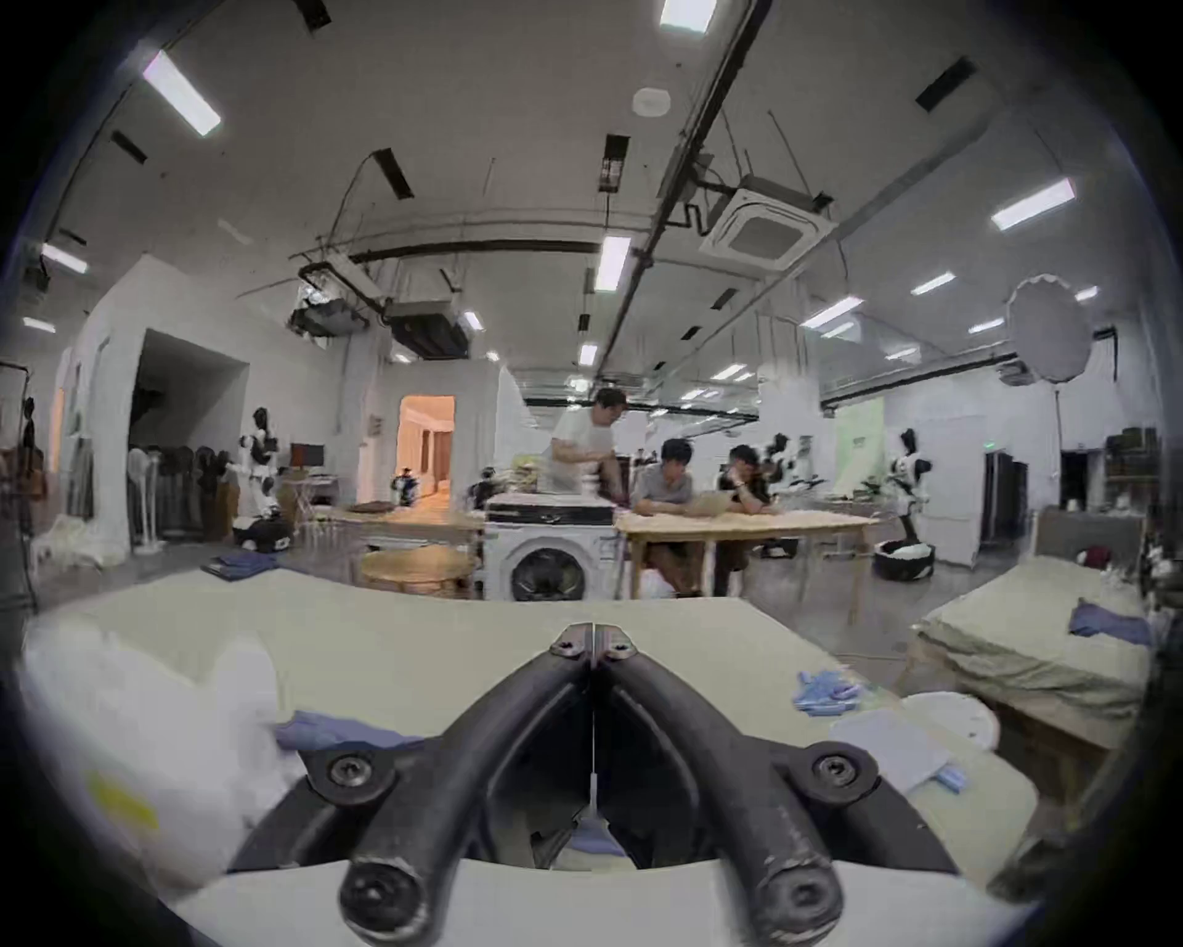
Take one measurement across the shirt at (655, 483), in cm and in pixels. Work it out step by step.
Actual size ~ 41.0 cm
Opposite edges: (634, 484), (691, 483)
Size in the image = sqrt((691 - 634)**2 + (484 - 483)**2) = 57 px
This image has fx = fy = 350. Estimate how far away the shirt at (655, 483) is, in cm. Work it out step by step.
Depth = focal length * actual size / size in the image = 350 * 41.0 / 57 = 251.8 cm
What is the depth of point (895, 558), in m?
2.576
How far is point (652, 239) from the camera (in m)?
3.457
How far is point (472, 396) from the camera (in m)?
6.338
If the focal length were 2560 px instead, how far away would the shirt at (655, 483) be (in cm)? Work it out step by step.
Depth = focal length * actual size / size in the image = 2560 * 41.0 / 57 = 1841.4 cm
